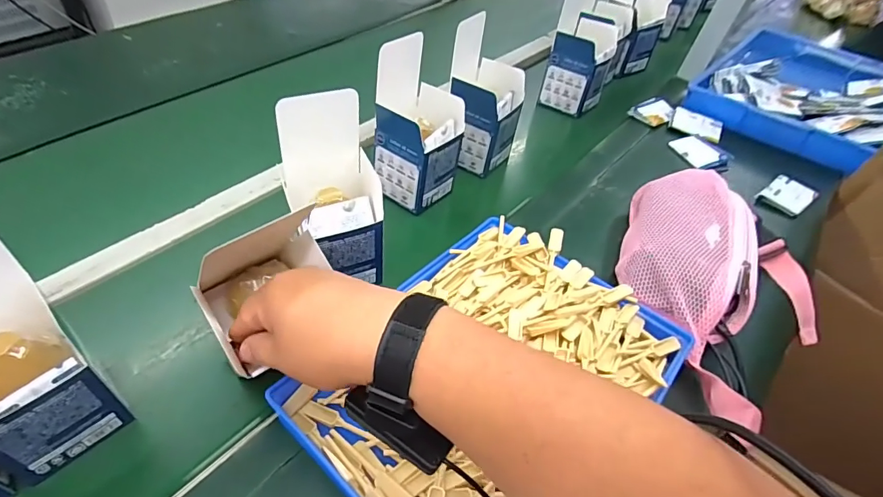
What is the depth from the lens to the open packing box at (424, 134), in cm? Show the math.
Edges: (421, 32), (416, 214)
Actual span parallel to the image plane ≈ 22.4 cm
Span in the image = √((421 − 416)² + (214 − 32)²) = 182 px
Focal length ≈ 450 px
Distance from the camera = focal length × actual span / span in the image = 450 × 22.4 / 182 = 55.4 cm
